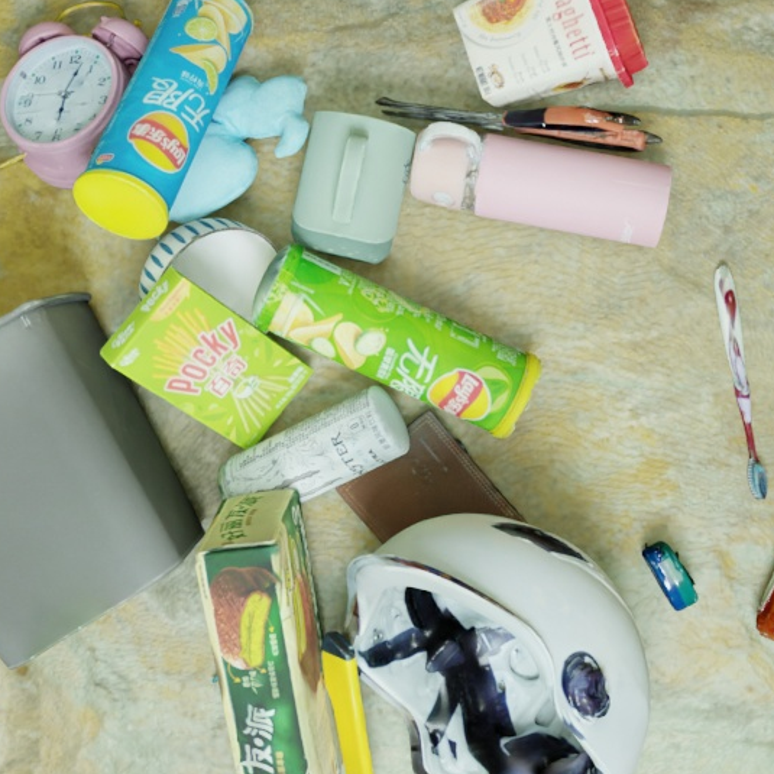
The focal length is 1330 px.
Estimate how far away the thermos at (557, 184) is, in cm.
102.8
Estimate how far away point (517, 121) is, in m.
1.020
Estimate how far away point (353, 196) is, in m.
0.982
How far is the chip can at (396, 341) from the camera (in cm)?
101.5
